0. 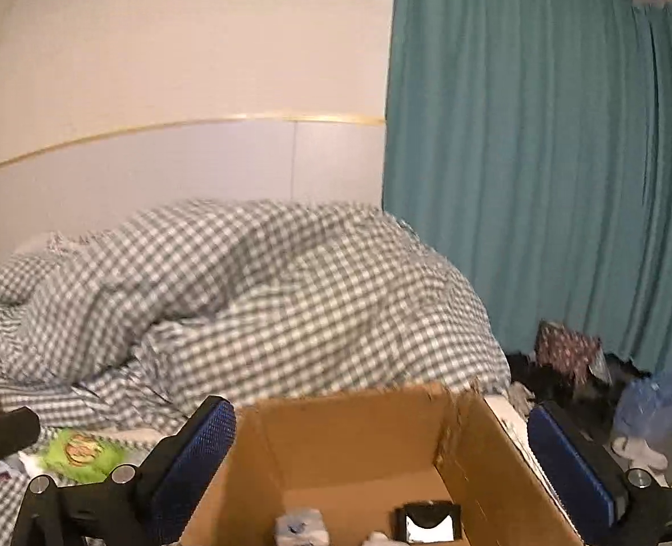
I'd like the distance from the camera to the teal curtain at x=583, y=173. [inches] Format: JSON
{"value_in": 55.3}
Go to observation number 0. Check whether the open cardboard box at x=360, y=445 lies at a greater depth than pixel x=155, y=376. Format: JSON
{"value": false}
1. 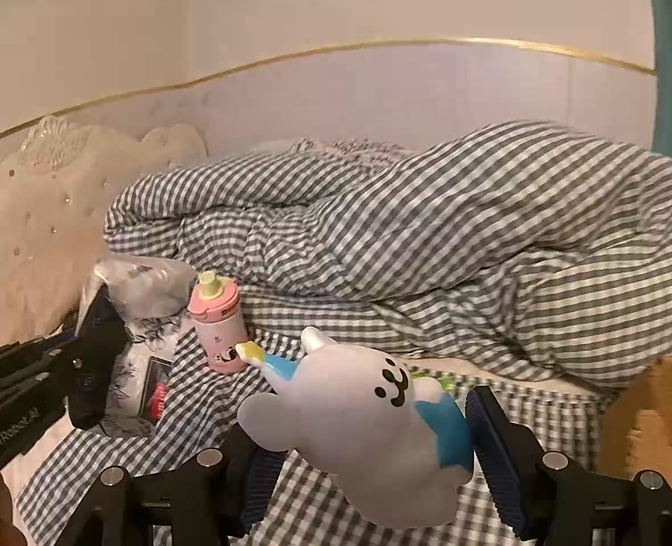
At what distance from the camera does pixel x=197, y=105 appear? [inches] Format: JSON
{"value_in": 63.3}
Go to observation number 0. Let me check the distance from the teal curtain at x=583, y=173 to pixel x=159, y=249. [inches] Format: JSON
{"value_in": 71.7}
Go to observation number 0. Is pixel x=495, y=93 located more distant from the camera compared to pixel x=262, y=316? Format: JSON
{"value": true}
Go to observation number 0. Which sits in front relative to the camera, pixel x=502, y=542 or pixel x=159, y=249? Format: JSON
{"value": "pixel x=502, y=542"}
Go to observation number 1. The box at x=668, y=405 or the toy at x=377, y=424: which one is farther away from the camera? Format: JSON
{"value": "box"}
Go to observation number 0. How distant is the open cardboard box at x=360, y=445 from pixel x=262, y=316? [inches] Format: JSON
{"value_in": 8.5}
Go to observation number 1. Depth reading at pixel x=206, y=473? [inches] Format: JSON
{"value_in": 2.7}
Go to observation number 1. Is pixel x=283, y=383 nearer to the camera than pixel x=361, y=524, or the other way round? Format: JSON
{"value": "pixel x=283, y=383"}
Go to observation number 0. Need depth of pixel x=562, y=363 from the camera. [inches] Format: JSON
{"value_in": 59.1}
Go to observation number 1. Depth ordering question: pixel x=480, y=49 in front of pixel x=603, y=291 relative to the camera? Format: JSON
{"value": false}
